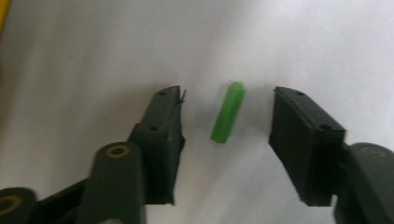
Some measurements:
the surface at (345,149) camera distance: 7.0 cm
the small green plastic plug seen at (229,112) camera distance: 11.0 cm
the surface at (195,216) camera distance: 12.7 cm
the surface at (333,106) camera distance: 10.8 cm
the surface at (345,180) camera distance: 6.7 cm
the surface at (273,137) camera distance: 10.7 cm
